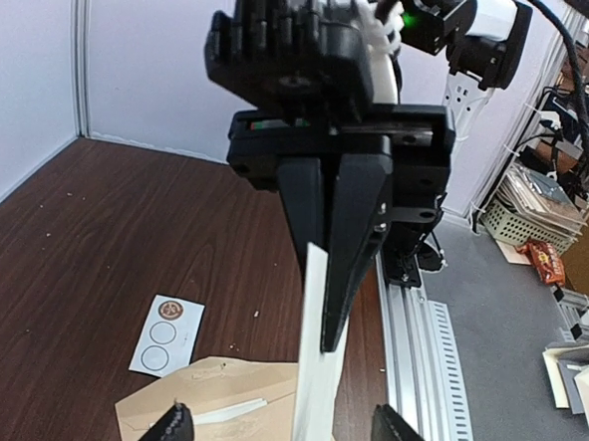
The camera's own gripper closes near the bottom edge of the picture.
Query: In this image, how far are the gripper's fingertips from the small round brown sticker at 171,309?
1: 119.1 cm 2: 34.8 cm 3: 64.4 cm
Result: 2
Query: Measure the sideways offset of the white strip at 320,368 from the jaws.
Result: 1.5 cm to the right.
Query: What's the approach-axis offset to the white strip at 320,368 from the fingertips?
1: 7.0 cm 2: 3.5 cm
Result: 2
